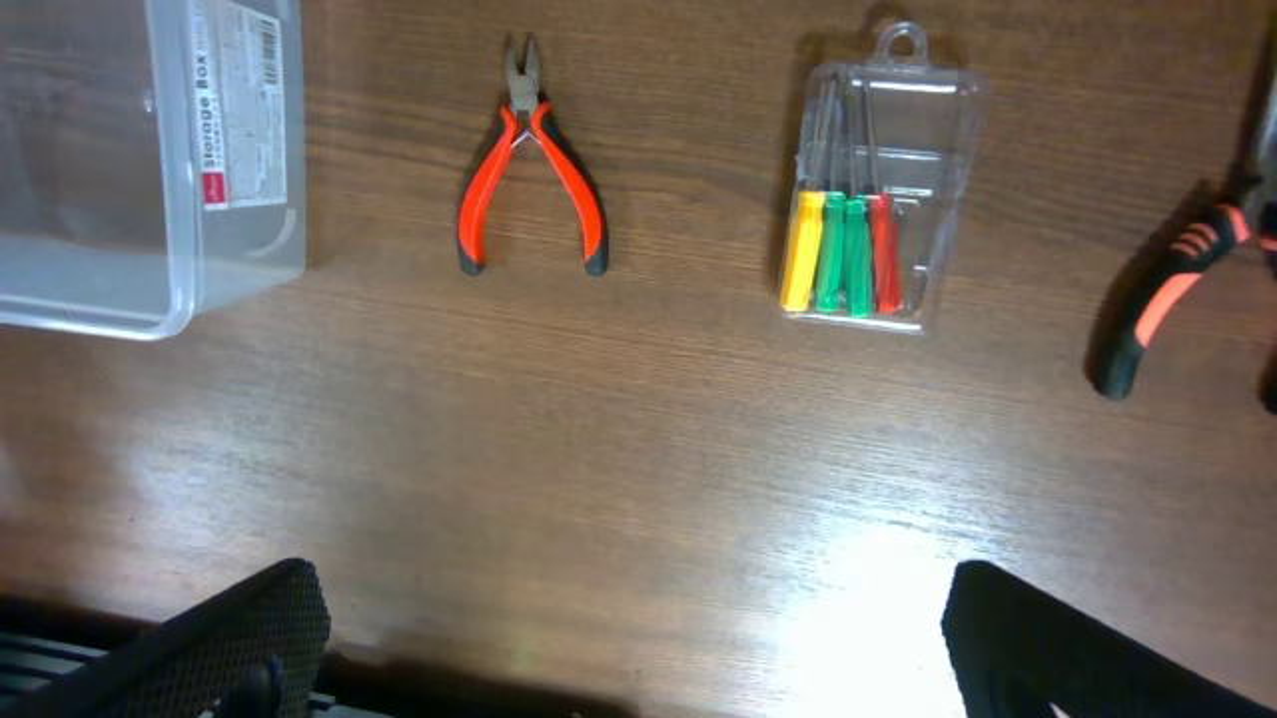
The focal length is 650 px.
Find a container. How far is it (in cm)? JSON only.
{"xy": [888, 138], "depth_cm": 28.8}
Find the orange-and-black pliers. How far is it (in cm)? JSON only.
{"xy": [525, 118], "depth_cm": 30.5}
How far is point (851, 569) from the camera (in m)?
0.353
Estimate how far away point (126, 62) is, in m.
0.329
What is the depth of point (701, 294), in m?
0.323
